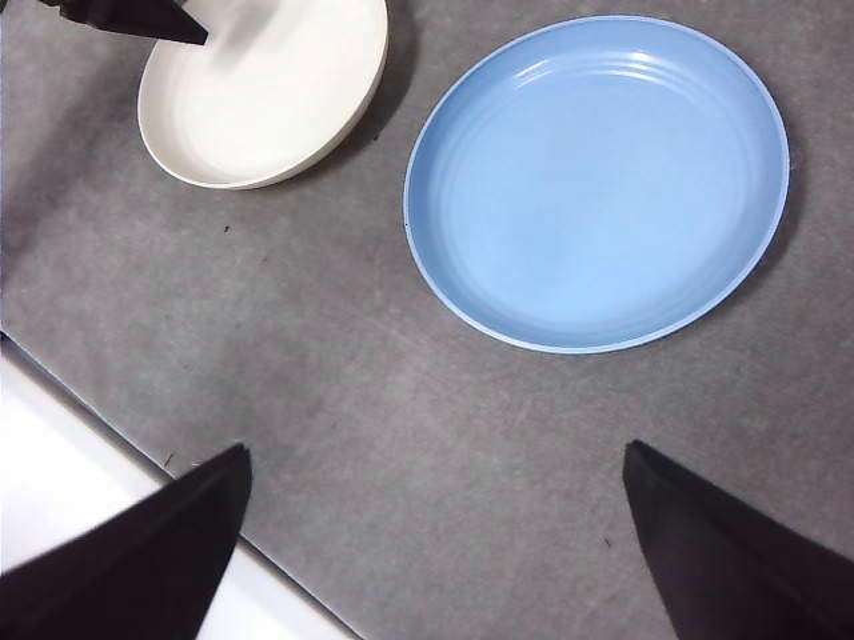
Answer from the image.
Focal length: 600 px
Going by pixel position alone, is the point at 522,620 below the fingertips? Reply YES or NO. YES
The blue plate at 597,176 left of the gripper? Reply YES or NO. NO
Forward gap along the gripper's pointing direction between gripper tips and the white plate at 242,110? 35.7 centimetres
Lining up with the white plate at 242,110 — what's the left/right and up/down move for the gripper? Left 14.1 centimetres, up 5.5 centimetres
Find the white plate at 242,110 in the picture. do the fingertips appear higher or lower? Lower
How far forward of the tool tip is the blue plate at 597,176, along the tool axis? 24.3 centimetres
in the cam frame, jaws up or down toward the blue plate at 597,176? Up
